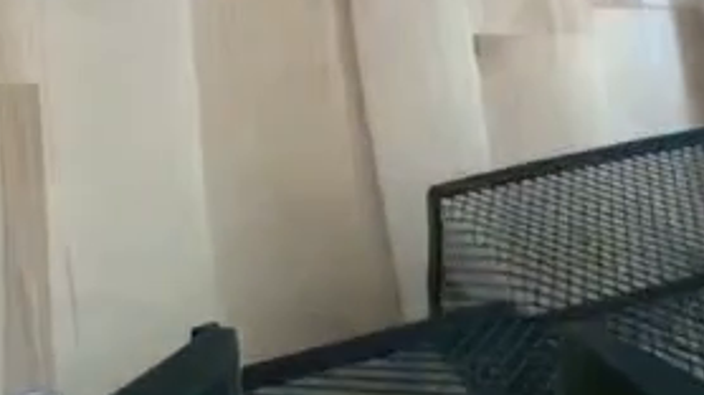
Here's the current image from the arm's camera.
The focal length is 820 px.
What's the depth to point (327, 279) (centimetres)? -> 23.6 cm
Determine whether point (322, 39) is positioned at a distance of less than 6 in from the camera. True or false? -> false
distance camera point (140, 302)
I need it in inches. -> 8.8 in
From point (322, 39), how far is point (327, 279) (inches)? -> 2.9 in
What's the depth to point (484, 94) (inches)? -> 10.4 in
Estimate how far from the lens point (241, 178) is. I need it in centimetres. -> 23.9 cm
